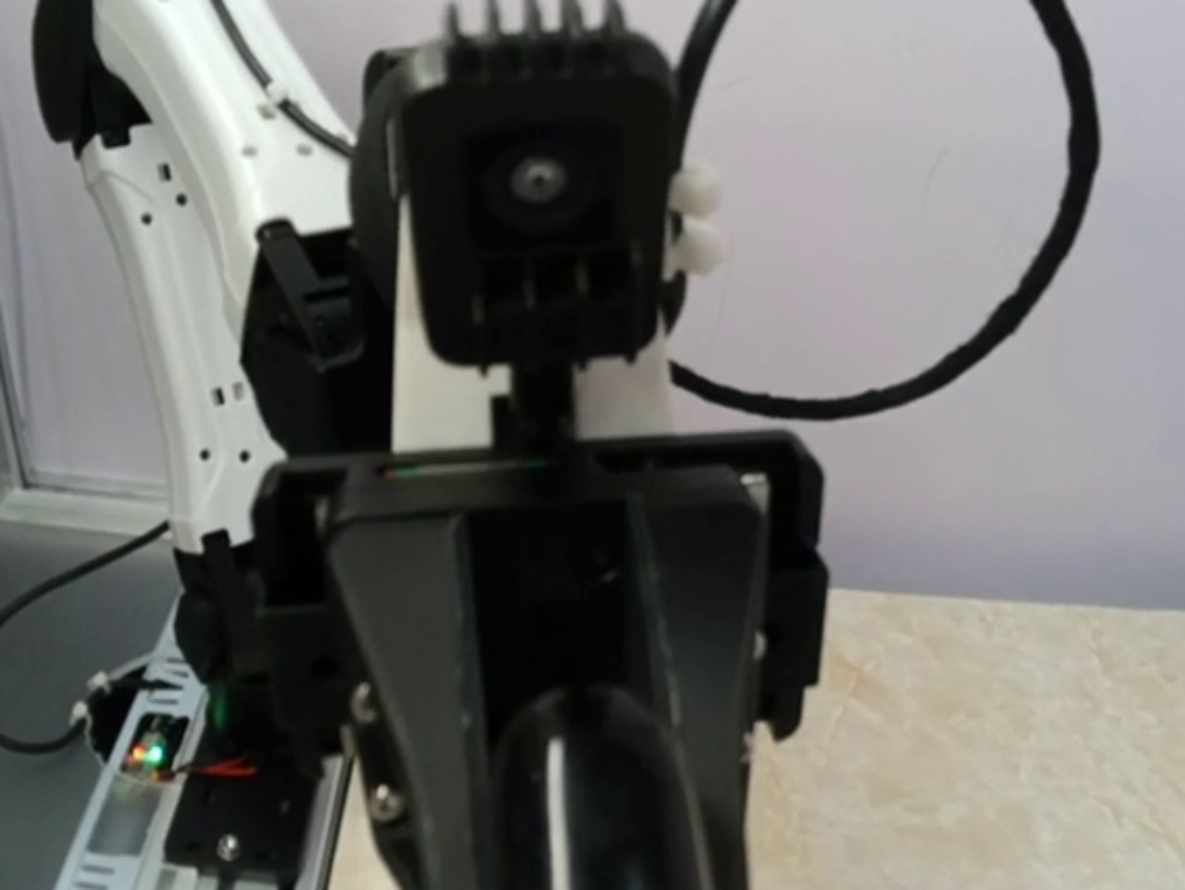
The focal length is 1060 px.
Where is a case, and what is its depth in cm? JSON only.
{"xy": [606, 832], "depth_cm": 9.9}
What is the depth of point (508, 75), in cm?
12.0
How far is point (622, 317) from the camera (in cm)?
14.5
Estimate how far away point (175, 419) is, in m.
0.456
